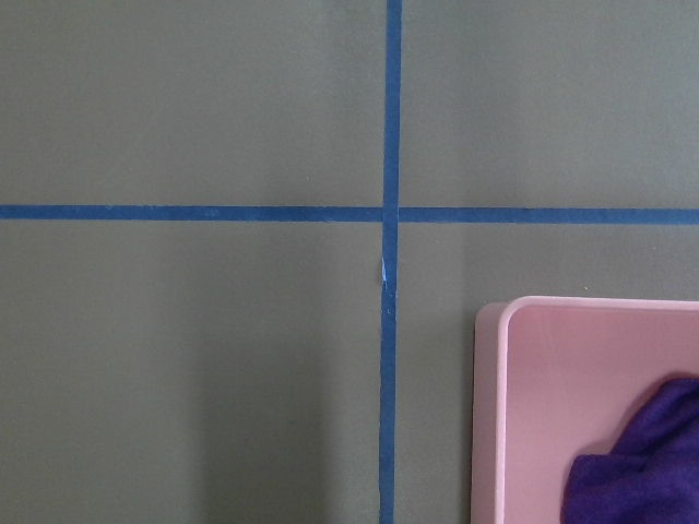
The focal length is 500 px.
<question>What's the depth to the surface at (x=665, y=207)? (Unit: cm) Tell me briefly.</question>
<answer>The surface at (x=665, y=207) is at a depth of 32.7 cm.</answer>
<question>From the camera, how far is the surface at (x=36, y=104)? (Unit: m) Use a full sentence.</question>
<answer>The z-distance from the camera to the surface at (x=36, y=104) is 0.351 m.</answer>
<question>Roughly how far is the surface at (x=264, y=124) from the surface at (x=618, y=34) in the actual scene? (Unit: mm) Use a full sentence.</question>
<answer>The direct distance between the surface at (x=264, y=124) and the surface at (x=618, y=34) works out to 241 mm.</answer>
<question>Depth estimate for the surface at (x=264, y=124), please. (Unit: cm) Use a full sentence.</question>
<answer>The surface at (x=264, y=124) has a depth from the camera of 34.2 cm.</answer>
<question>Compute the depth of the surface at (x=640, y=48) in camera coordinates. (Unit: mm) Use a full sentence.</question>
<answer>The distance between the lens and the surface at (x=640, y=48) is 330 mm.</answer>
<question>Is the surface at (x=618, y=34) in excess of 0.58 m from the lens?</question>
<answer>nope</answer>
